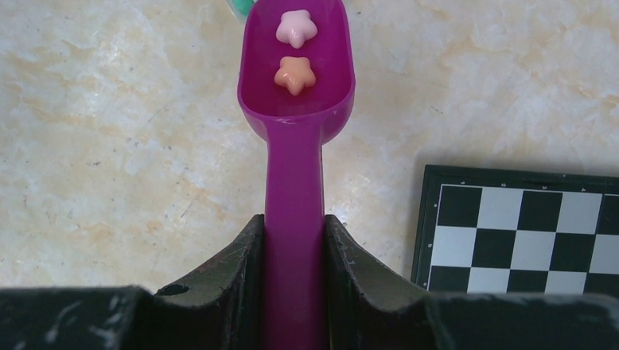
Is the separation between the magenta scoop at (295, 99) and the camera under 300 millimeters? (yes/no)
yes

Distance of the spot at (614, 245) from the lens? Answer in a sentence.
I'd say 303 millimeters.

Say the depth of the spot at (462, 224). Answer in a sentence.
I'd estimate 294 millimeters.

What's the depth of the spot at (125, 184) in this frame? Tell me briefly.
295 millimeters from the camera.

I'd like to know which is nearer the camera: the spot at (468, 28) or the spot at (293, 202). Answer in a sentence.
The spot at (293, 202) is closest.

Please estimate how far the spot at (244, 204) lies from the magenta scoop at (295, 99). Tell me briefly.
Around 146 millimeters.

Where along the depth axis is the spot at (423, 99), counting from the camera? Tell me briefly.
About 295 millimeters.

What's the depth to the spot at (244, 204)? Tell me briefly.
Close to 303 millimeters.

